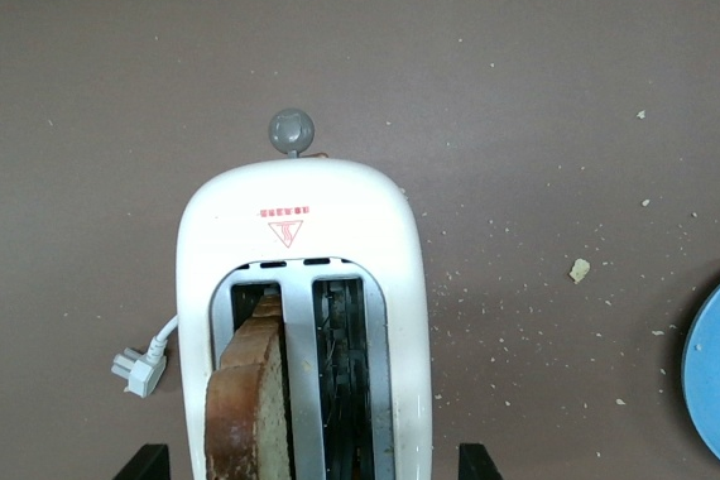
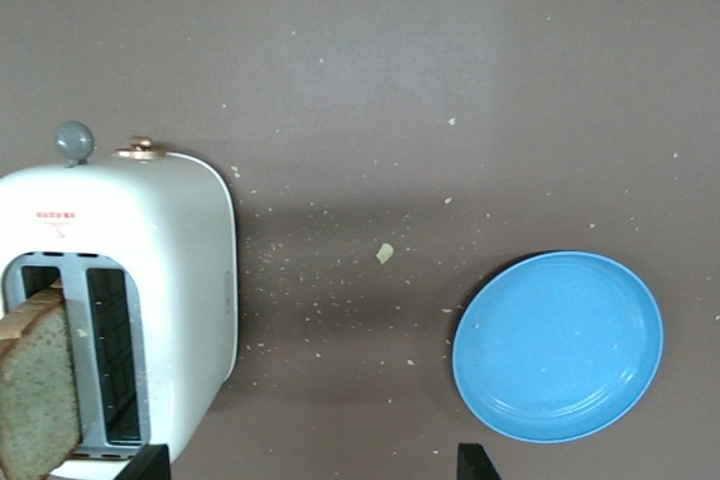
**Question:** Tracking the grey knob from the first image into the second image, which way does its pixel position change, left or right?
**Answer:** left

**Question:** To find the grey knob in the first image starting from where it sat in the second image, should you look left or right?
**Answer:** right

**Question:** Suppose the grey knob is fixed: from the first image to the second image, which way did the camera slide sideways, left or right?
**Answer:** right

